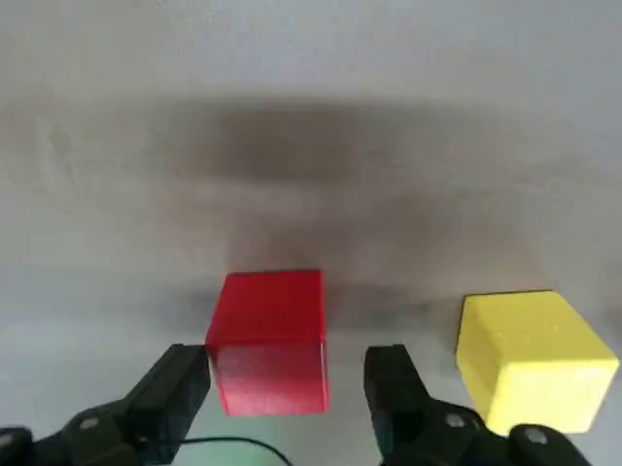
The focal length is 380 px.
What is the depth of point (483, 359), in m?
0.176
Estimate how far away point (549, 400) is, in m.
0.163
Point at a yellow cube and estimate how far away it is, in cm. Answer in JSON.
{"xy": [535, 364], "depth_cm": 15.5}
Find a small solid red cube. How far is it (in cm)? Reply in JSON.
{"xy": [266, 334], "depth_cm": 14.8}
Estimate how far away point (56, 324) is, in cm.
20.9
